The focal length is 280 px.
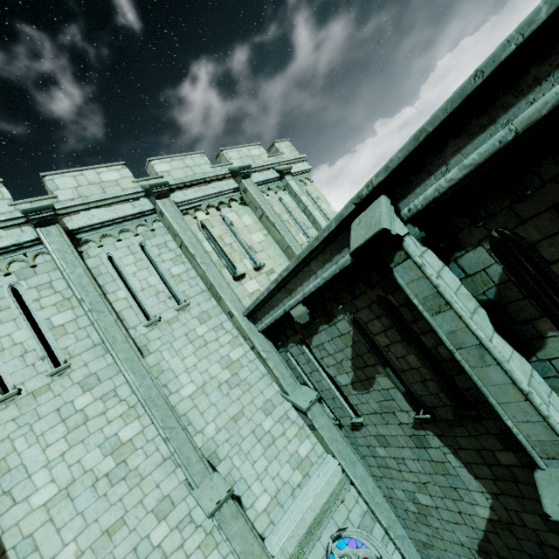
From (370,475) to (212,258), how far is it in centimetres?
785

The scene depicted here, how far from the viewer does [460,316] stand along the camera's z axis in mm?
3947

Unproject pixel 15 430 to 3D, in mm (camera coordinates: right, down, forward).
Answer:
(-5443, 3104, 5758)

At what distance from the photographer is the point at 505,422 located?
412cm

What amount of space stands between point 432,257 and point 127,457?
24.4ft

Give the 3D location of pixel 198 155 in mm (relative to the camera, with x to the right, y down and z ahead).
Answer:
(-3272, -5006, 11320)

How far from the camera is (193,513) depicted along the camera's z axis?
6.21m

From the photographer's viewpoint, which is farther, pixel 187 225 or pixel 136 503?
pixel 187 225

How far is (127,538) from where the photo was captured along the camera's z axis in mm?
5625

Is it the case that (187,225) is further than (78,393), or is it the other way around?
(187,225)

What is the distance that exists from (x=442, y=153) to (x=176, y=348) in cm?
744

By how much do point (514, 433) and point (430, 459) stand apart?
2.61 metres

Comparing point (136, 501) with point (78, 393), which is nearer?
point (136, 501)

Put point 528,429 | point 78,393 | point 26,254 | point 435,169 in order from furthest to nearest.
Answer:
point 26,254, point 78,393, point 528,429, point 435,169

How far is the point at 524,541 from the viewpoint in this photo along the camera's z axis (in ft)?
16.9

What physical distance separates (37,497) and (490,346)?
27.7 ft

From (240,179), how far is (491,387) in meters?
10.3

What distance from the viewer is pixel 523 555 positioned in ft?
17.2

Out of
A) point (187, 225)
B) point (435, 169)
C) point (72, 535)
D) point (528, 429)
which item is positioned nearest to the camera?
point (435, 169)

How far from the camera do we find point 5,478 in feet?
17.7

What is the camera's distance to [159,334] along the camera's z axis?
7.85 metres

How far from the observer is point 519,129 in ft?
9.75

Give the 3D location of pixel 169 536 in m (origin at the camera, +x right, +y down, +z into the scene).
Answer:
(-2.31, 5.41, 5.88)
